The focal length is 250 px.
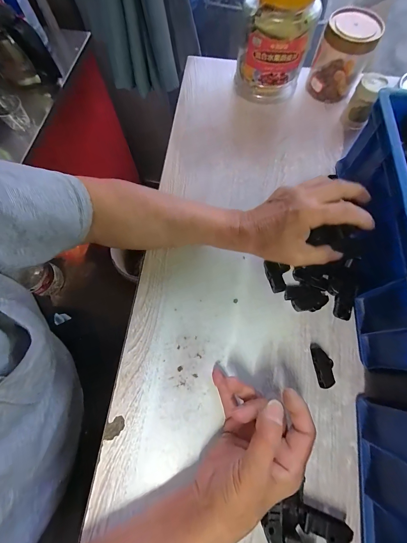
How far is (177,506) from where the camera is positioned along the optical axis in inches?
9.98

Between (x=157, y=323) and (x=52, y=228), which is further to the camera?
(x=157, y=323)

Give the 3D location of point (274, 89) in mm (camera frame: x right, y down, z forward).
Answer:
(130, -333, 448)

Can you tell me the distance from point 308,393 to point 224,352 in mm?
112

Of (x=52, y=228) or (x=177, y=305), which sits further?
(x=177, y=305)

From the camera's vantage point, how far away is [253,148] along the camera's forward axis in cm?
42.8

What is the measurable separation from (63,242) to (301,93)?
1.641 feet

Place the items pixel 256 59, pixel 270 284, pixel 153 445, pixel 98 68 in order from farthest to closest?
pixel 98 68 > pixel 256 59 > pixel 270 284 > pixel 153 445

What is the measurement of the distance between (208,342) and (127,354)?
10.6cm

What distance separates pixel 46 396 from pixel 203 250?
0.266 m

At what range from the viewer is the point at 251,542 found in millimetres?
276

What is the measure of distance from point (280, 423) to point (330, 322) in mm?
163

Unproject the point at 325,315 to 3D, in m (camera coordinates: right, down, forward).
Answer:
(0.167, 0.060, 0.346)

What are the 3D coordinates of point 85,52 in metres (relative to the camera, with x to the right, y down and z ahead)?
(-0.278, -0.518, 0.586)

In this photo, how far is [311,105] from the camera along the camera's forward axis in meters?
0.466

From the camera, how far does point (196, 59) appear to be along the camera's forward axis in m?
0.489

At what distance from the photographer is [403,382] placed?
305 mm

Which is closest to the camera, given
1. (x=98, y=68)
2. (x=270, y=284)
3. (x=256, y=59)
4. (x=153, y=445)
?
(x=153, y=445)

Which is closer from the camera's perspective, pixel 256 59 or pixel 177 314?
pixel 177 314

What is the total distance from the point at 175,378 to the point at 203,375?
3.6 cm

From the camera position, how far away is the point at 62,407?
35.9 centimetres

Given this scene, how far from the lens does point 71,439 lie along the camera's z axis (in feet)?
1.223

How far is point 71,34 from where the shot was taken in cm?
58.1
